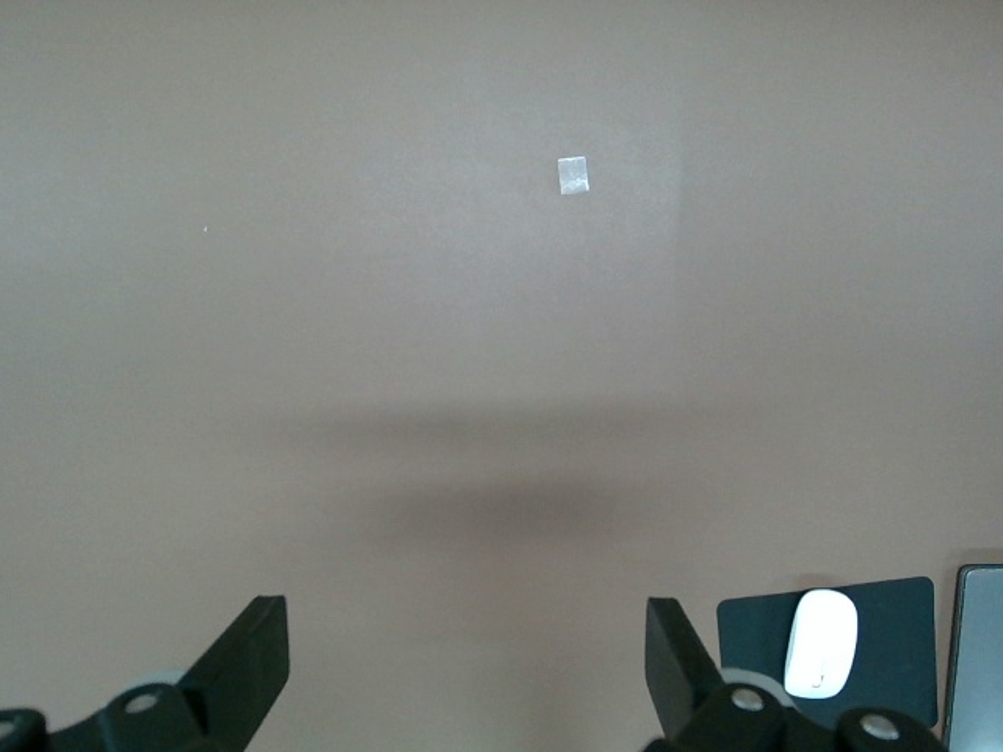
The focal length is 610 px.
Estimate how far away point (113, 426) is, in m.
0.567
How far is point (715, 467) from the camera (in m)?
0.560
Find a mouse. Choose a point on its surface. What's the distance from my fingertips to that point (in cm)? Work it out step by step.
Where the fingertips would meet: at (468, 612), depth ≈ 16.4 cm
Mouse: at (823, 630), depth ≈ 56.2 cm
Forward = object depth - fingertip depth = 56.2 - 16.4 = 39.8 cm
Right of the fingertips ≈ 30.6 cm
Down from the fingertips ≈ 16.9 cm
Total distance = √(forward² + right² + down²) = √(39.8² + 30.6² + 16.9²) = 53.0 cm
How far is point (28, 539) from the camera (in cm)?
58.7
